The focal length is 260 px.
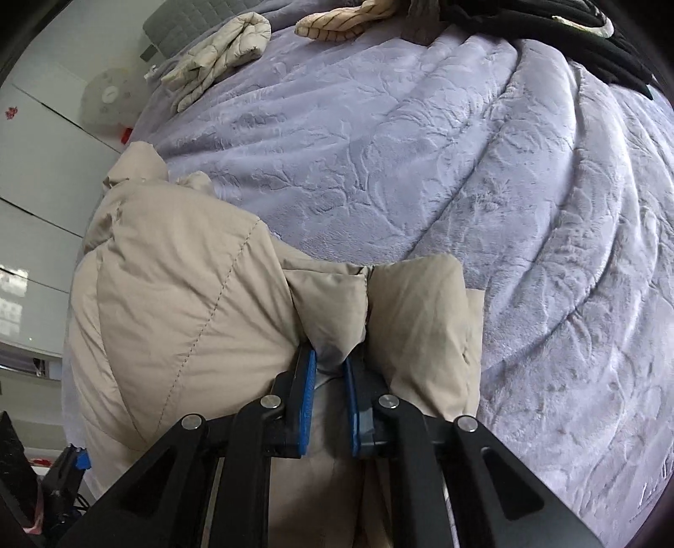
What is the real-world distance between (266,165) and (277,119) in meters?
0.069

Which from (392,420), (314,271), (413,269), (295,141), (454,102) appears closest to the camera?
(392,420)

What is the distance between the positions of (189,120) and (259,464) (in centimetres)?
60.0

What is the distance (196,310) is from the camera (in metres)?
0.090

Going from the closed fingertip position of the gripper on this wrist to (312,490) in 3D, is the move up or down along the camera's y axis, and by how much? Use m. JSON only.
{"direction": "down", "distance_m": 0.040}

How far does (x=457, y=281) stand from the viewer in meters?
0.081

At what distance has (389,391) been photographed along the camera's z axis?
80 millimetres

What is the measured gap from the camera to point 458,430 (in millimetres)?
57

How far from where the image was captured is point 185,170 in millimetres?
299

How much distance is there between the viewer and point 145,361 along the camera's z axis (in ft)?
0.248

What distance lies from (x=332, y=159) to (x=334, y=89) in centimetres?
12.1

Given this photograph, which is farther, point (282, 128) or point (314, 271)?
point (282, 128)

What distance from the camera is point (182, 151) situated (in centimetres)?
31.8

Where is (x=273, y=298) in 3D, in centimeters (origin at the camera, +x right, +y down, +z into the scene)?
(-2.4, 0.4, 10.4)

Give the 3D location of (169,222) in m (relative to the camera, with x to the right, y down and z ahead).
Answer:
(-0.063, -0.026, 0.084)

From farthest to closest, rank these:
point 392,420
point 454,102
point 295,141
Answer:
1. point 295,141
2. point 454,102
3. point 392,420

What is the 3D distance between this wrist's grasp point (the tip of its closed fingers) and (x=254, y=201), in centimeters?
16.3

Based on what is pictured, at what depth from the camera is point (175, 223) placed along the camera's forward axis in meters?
0.086

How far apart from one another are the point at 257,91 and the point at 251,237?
13.37 inches

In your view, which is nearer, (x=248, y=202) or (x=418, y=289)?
(x=418, y=289)

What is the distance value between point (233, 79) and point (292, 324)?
0.575 meters

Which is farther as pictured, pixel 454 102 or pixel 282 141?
pixel 282 141

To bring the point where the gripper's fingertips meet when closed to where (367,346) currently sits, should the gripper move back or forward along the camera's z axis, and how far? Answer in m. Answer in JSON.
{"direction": "back", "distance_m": 0.030}

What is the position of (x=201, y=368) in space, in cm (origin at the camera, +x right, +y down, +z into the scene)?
(-4.9, 3.0, 8.7)

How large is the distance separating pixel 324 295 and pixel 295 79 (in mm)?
329

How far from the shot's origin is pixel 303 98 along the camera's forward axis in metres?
0.238

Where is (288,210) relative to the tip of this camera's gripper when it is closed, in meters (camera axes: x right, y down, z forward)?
(-0.035, -0.100, 0.071)
